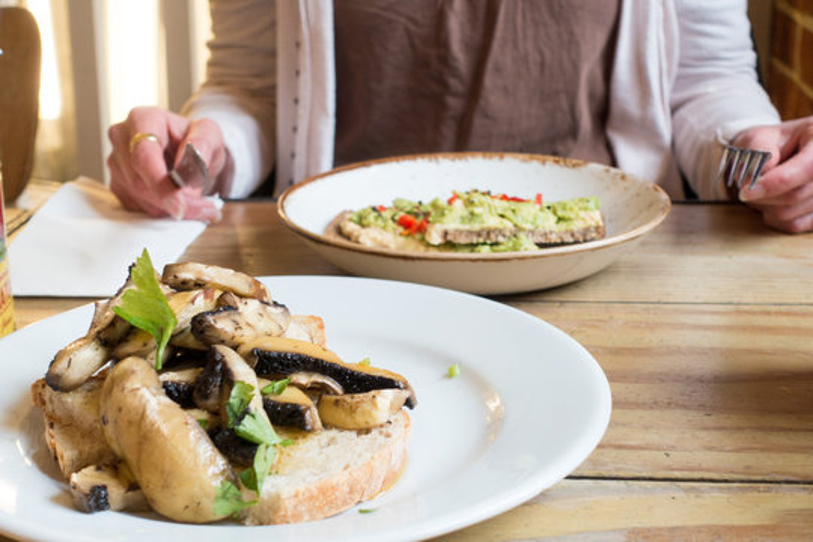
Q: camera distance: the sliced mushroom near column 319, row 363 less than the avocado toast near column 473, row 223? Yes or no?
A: yes
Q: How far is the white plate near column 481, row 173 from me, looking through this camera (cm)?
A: roughly 94.8 cm
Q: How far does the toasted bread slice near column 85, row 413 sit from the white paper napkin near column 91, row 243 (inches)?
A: roughly 11.3 in
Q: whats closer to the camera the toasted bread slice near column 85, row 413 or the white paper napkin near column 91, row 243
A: the toasted bread slice
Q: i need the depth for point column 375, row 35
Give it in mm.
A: roughly 1118 mm
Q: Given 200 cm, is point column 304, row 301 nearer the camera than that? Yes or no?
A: yes
